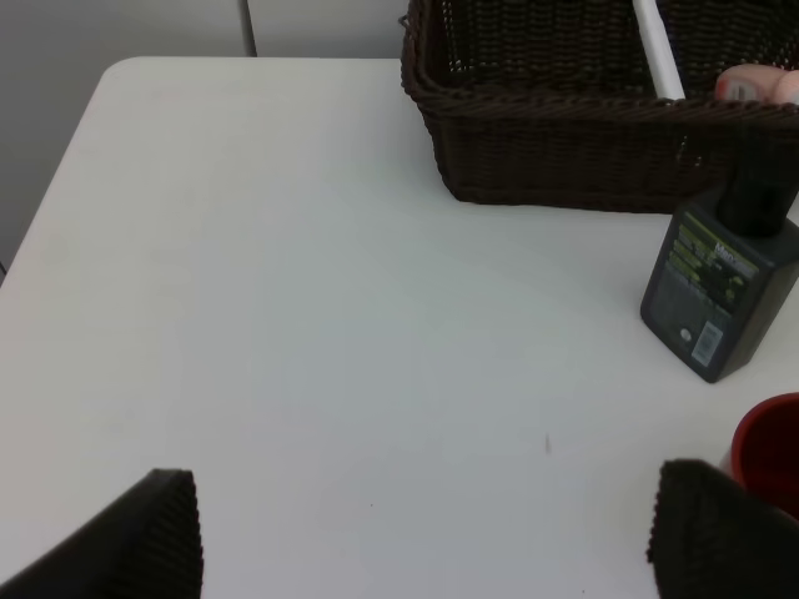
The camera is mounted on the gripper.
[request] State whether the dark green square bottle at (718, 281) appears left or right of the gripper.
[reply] Right for the dark green square bottle at (718, 281).
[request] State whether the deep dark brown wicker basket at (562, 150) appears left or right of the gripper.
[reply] Right for the deep dark brown wicker basket at (562, 150).
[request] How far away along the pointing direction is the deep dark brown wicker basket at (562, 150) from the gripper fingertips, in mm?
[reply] Around 396 millimeters forward.
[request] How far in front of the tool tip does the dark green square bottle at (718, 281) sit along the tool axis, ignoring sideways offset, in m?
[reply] That'd be 0.275 meters.
